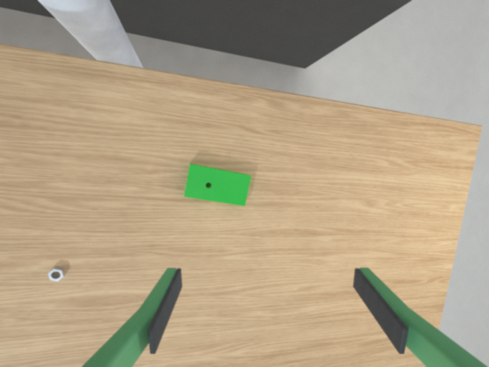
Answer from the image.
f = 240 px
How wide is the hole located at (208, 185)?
~0.8 centimetres
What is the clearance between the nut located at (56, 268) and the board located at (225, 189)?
~18.7 centimetres
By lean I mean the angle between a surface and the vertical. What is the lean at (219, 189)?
~90°
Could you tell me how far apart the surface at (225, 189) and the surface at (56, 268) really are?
~24.8 centimetres
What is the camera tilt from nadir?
~17°
